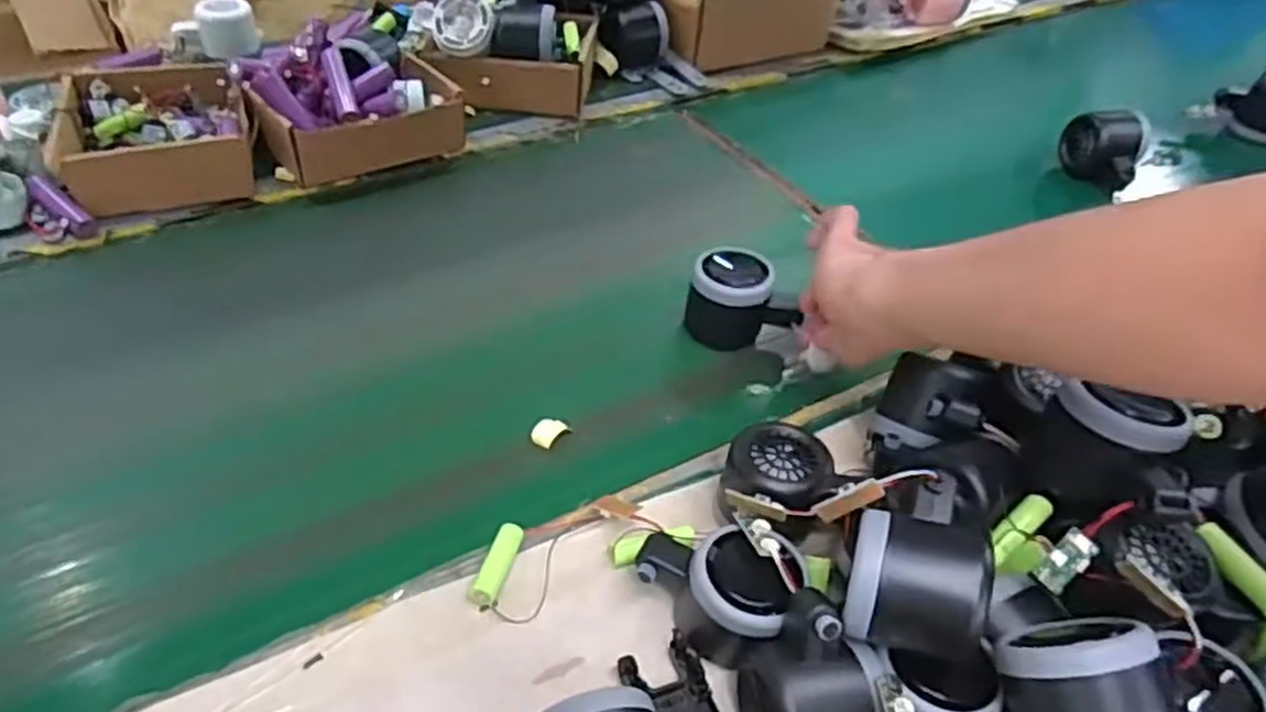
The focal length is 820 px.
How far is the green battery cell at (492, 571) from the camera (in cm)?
44.8
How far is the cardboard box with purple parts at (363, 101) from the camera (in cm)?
72.9
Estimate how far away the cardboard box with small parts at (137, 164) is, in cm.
71.3
